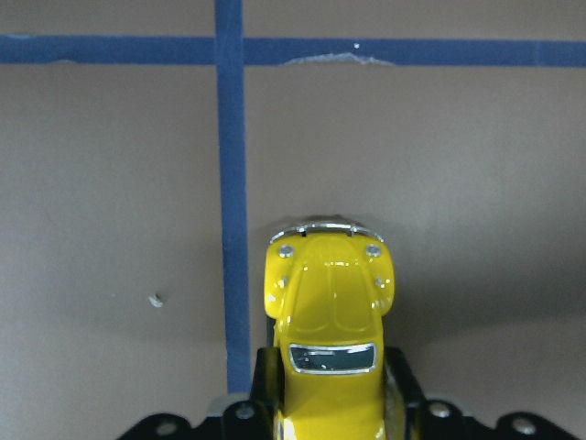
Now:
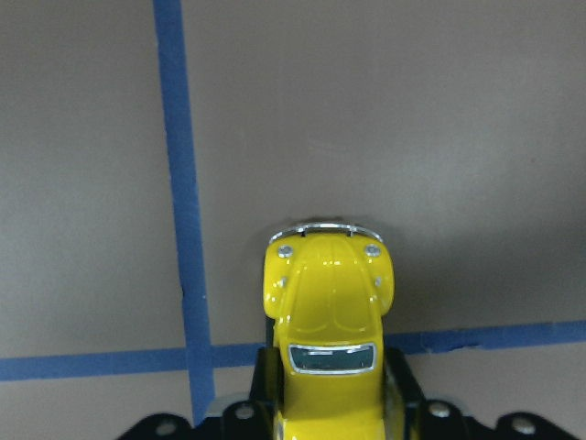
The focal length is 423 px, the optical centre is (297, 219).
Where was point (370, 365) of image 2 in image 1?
moved
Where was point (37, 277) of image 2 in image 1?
out of view
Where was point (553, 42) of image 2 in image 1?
[572, 346]
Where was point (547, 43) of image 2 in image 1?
[566, 347]
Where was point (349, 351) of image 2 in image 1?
moved
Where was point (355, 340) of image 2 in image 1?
moved
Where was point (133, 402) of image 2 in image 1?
out of view
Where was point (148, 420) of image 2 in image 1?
on the gripper
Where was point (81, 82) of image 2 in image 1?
[157, 379]
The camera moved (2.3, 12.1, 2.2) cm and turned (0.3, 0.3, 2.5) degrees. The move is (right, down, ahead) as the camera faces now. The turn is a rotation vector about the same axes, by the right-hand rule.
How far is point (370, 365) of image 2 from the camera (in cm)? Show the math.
Match in image 1: it moved, so can't triangulate
Depth ≈ 14.2 cm
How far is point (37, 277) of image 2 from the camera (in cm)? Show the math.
Match in image 1: out of view, so can't triangulate
Depth ≈ 16.6 cm
